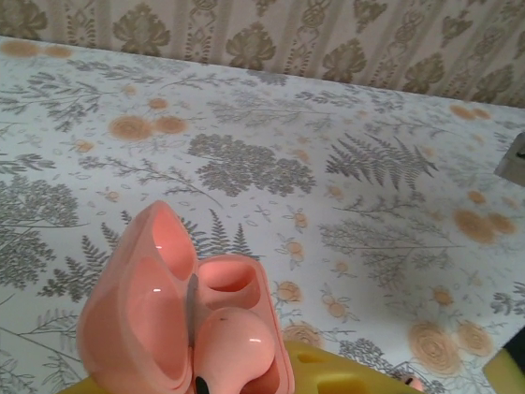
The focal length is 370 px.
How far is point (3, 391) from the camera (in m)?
0.20
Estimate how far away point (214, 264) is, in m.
0.10
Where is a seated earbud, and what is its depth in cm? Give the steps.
Position in the image: (230, 351)
Opposite edges: (200, 377), (262, 321)
Span in pixels = √((262 - 200)² + (377 - 321)²) = 84 px
Actual span ≈ 1.4 cm
Distance = focal length · actual span / span in pixels = 370 · 1.4 / 84 = 6.2 cm
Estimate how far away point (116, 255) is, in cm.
7.2
